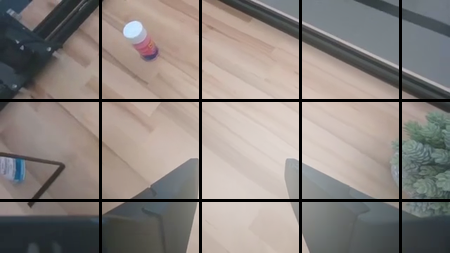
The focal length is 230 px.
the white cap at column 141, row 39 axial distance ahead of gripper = 36 centimeters
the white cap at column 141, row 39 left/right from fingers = left by 16 centimeters
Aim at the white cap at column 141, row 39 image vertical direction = up
